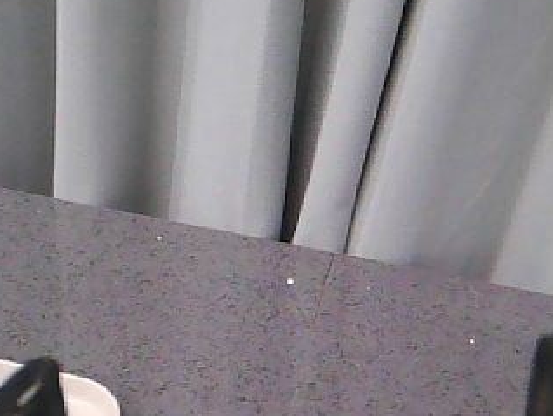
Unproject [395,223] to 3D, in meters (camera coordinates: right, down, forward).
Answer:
(0.090, 0.012, 0.644)

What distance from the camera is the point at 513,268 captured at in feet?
2.265

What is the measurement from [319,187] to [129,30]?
0.602 feet

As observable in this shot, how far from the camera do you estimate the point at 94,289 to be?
1.930 ft

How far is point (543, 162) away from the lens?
2.113 ft

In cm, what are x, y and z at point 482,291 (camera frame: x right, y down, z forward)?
(15.3, 6.2, 63.6)

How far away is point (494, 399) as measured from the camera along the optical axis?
53.3cm

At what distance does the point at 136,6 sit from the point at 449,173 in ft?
0.860

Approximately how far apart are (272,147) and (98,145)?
0.141 meters

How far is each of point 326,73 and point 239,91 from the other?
2.53 inches

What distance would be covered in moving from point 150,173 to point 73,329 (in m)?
0.189

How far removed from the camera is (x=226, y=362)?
21.11 inches

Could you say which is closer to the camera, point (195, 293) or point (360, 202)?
point (195, 293)

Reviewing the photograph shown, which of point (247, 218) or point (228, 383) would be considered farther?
point (247, 218)

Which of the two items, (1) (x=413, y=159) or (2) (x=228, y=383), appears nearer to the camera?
(2) (x=228, y=383)

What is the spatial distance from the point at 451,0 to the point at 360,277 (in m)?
0.210

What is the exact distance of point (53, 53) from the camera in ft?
2.221

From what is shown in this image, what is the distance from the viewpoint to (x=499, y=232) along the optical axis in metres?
0.679

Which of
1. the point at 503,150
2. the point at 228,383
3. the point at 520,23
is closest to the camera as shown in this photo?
the point at 228,383

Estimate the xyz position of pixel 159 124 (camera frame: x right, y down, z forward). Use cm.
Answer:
(-9.4, -6.7, 68.1)

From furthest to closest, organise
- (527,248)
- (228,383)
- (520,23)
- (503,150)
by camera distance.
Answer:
(527,248)
(503,150)
(520,23)
(228,383)

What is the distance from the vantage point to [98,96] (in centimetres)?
65.1

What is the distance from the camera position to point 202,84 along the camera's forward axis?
2.084ft
